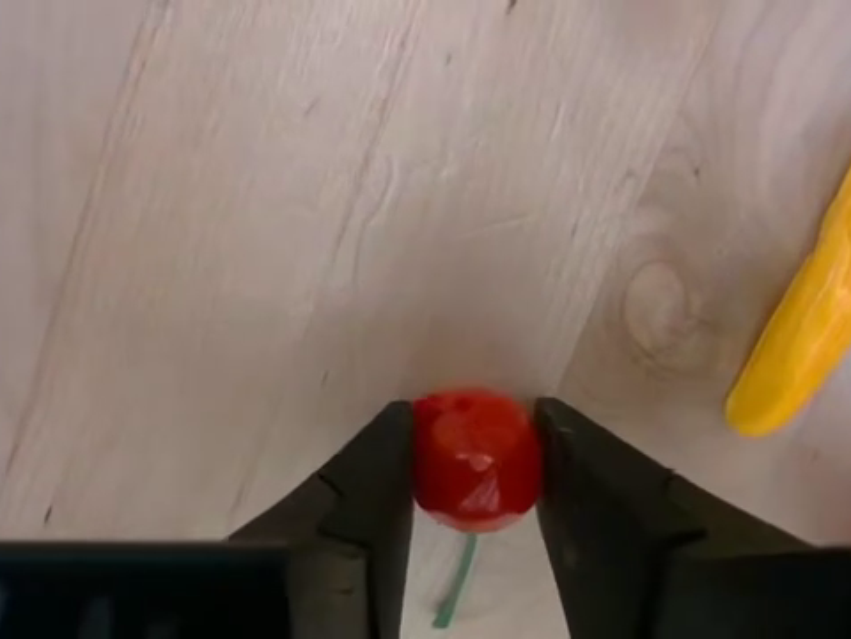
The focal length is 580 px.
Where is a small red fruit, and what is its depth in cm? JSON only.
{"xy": [474, 457], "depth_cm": 8.7}
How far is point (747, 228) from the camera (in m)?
0.096
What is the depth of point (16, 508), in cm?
10.6
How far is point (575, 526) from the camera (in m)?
0.066
